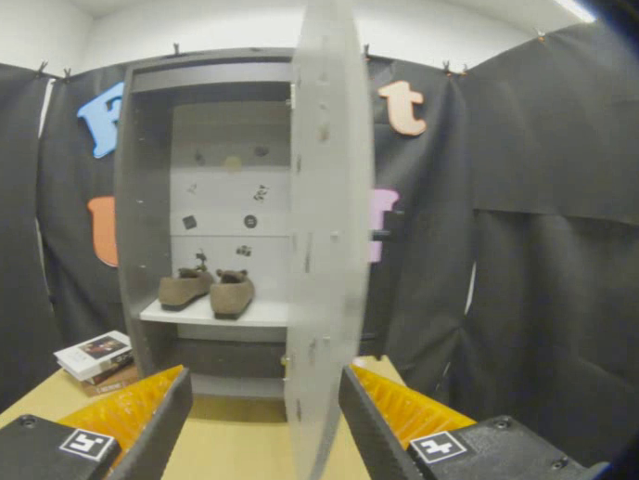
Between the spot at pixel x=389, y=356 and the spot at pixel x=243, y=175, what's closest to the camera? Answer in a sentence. Of the spot at pixel x=389, y=356 and the spot at pixel x=243, y=175, the one in front from the camera's view is the spot at pixel x=243, y=175.
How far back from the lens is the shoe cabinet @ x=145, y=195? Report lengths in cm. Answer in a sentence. From where the picture was taken, the shoe cabinet @ x=145, y=195 is about 56.9cm away.
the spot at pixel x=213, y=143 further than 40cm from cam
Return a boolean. True
